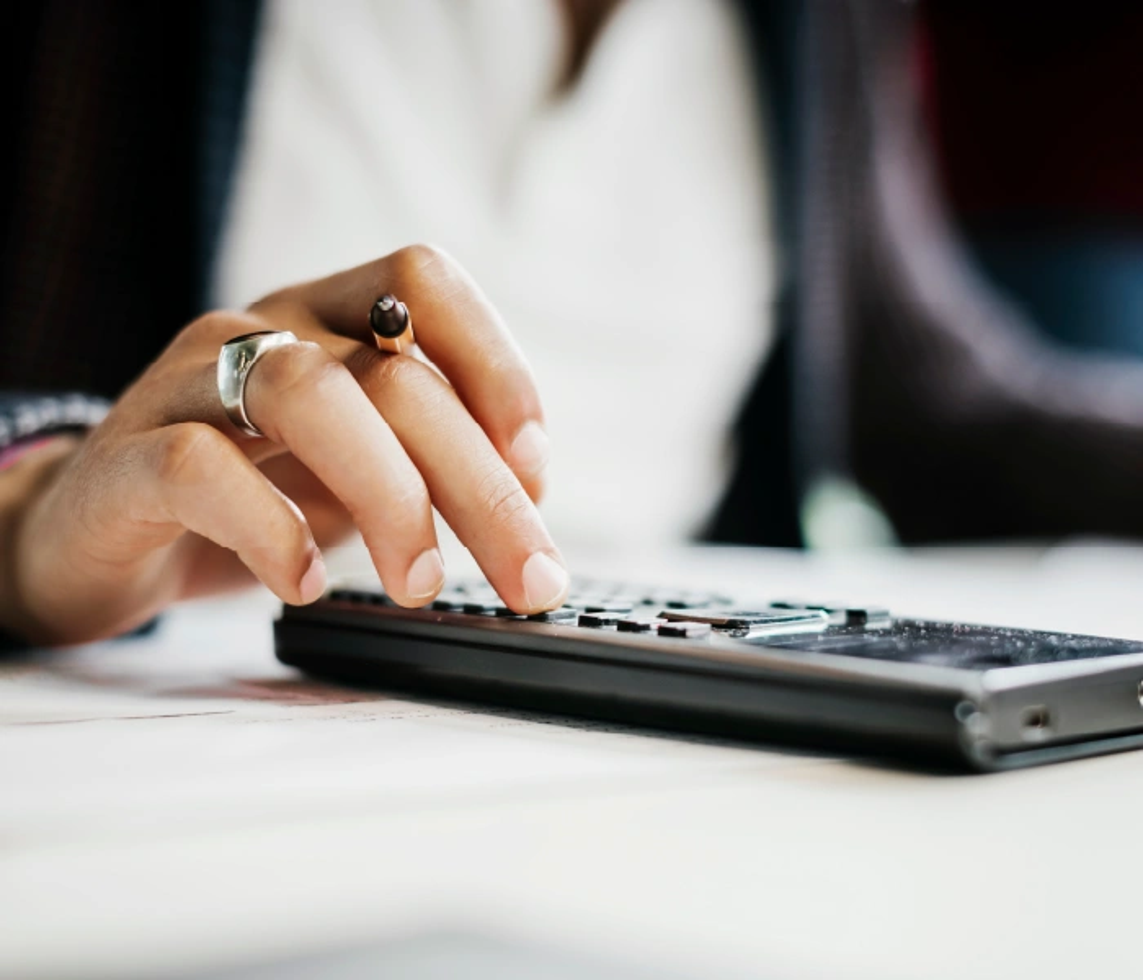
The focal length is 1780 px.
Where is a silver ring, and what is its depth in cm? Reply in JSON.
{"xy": [240, 373], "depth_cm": 36.1}
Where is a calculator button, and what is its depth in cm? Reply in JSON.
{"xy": [753, 619], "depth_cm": 32.2}
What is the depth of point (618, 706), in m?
0.31
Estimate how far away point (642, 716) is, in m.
0.31
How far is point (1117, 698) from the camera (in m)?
0.29
